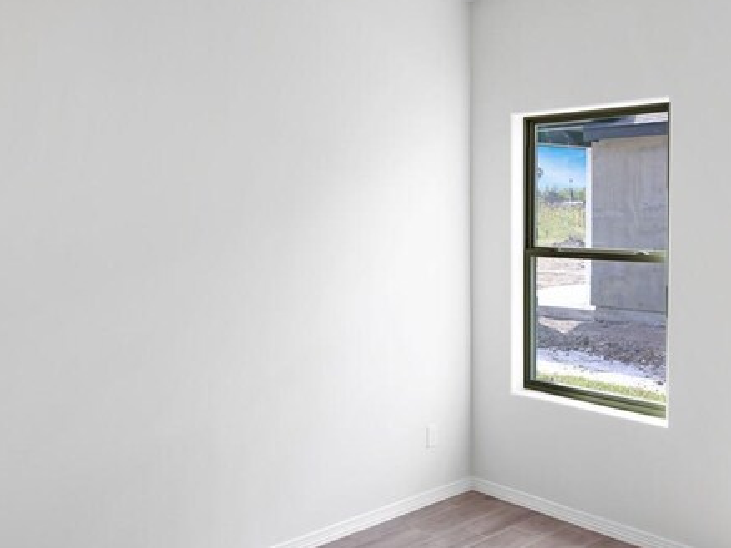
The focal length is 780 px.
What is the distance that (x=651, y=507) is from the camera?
12.0ft

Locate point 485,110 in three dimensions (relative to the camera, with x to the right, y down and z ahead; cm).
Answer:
(65, -89, 426)

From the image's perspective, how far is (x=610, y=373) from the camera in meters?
3.99

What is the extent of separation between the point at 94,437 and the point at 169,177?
1046mm

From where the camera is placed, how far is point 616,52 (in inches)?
144

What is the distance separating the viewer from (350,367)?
3.81m

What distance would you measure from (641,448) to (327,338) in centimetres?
155

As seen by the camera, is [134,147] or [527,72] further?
[527,72]

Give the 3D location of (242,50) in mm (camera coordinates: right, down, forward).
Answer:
(-528, -956, 3302)

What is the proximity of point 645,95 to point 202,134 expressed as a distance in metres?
2.00

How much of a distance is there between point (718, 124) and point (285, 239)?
6.31 ft

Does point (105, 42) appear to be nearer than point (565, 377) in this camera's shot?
Yes

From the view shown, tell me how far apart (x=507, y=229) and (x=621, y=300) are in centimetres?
70

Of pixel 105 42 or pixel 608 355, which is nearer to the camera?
pixel 105 42

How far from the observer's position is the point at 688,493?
3542 mm

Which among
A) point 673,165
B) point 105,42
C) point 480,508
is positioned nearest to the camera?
point 105,42

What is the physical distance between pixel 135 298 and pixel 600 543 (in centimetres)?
242

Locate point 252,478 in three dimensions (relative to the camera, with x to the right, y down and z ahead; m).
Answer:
(-0.50, 0.90, 3.45)

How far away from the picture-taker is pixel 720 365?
11.2ft

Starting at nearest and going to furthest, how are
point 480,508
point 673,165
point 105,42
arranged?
point 105,42 < point 673,165 < point 480,508

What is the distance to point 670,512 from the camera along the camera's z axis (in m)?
3.61

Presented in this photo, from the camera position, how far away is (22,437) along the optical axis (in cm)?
276

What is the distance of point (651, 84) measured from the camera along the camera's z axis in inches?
140
